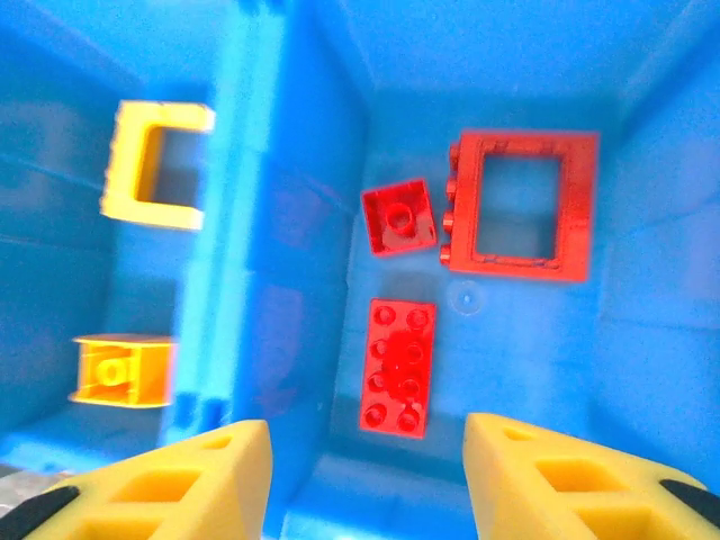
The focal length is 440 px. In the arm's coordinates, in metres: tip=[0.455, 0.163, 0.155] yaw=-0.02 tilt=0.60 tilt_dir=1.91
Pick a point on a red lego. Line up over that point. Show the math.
Red lego: pixel (398, 353)
Going straight down, the gripper lands at: (423, 372)
Offset right in the image ≈ -0.010 m
Offset up in the image ≈ 0.009 m
Image right, in the arm's axes = (cos(yaw), sin(yaw)) = (cos(-0.02), sin(-0.02)) = (1.000, -0.020)
Image up, in the arm's axes = (-sin(yaw), cos(yaw)) = (0.020, 1.000)
Move = offset right * image right + offset up * image up = -0.010 * (1.000, -0.020) + 0.009 * (0.020, 1.000) = (-0.010, 0.009) m
New position = tip + move = (0.455, 0.163) + (-0.010, 0.009) = (0.445, 0.172) m
Length of the move = sqrt((-0.010)^2 + 0.009^2) = 0.013 m
Already lined up (within 0.02 m)? 0.013 < 0.02, so yes
